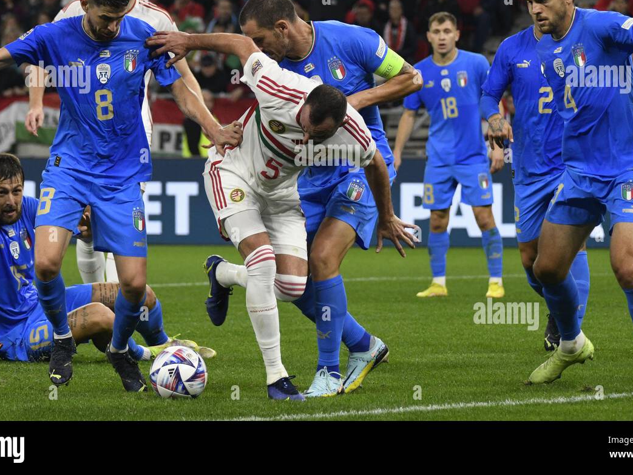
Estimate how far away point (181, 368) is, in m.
6.391
